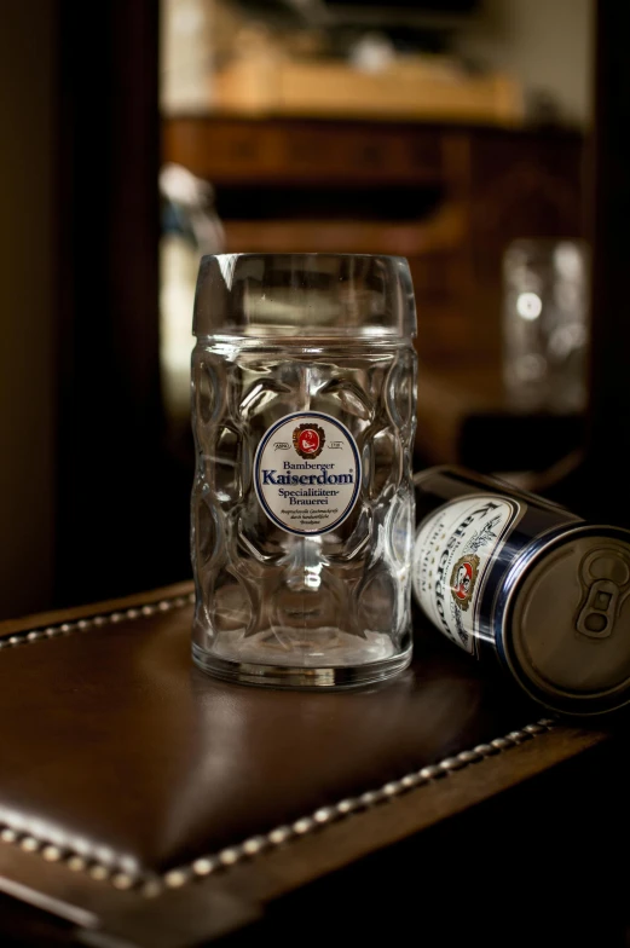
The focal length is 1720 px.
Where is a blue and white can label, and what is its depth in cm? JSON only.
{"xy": [460, 560], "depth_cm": 78.8}
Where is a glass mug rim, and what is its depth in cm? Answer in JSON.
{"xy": [304, 296], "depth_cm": 77.3}
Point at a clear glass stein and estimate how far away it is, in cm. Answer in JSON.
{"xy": [304, 468], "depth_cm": 75.2}
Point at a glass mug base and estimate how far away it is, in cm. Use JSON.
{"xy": [301, 672], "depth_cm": 77.1}
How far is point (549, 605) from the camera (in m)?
0.743
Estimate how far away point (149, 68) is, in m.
1.146
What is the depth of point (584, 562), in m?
0.747
